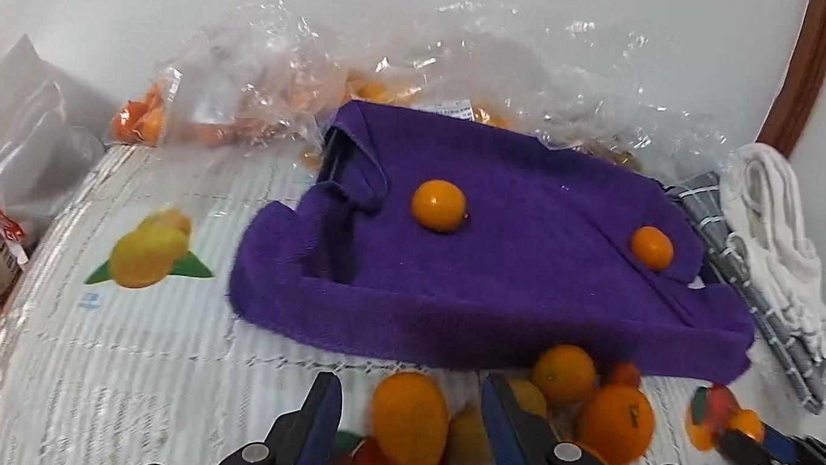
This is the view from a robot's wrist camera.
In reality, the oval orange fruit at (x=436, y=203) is 1.3 inches wide.
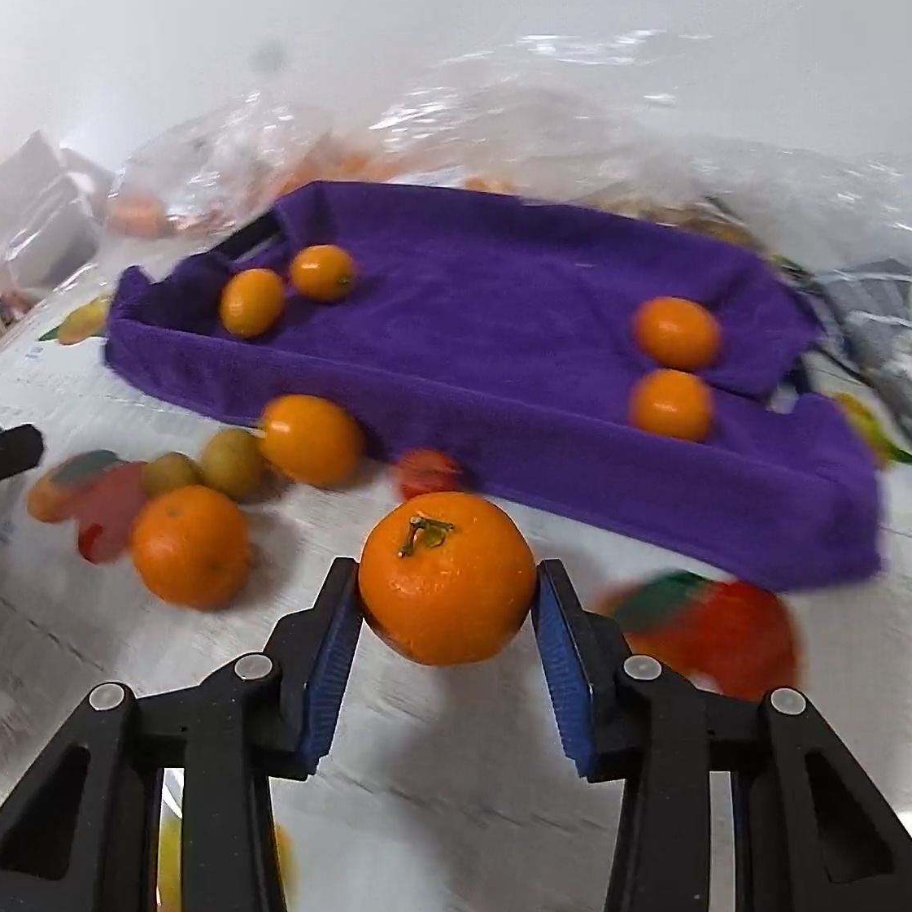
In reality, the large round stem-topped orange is 1.5 inches wide.
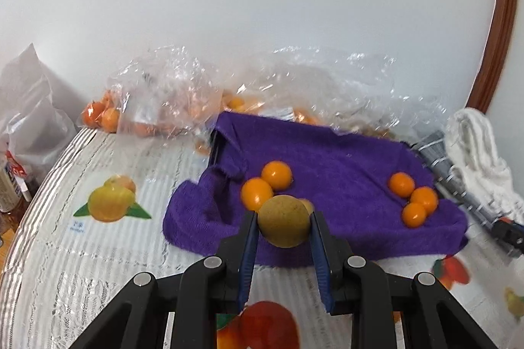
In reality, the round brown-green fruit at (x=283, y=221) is 1.0 inches wide.
